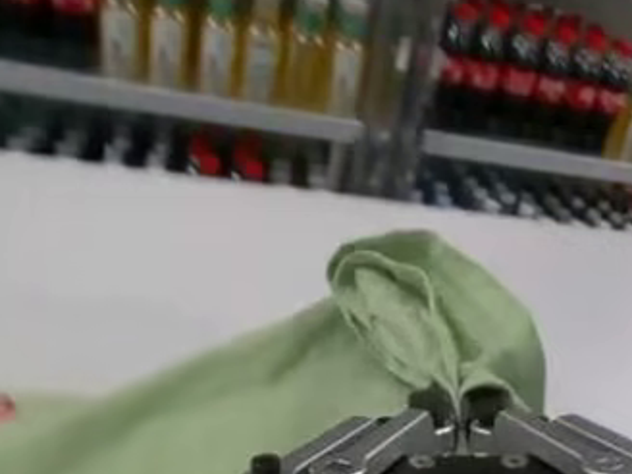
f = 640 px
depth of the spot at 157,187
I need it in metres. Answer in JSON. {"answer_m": 0.569}
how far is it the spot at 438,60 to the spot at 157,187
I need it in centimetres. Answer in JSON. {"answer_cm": 59.7}
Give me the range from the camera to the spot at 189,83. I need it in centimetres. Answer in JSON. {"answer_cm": 109.4}
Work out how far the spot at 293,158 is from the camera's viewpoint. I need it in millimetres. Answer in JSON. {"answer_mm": 1330}
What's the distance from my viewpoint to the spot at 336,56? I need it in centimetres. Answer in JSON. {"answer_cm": 109.8}
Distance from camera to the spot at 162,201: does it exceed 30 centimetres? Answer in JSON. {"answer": true}
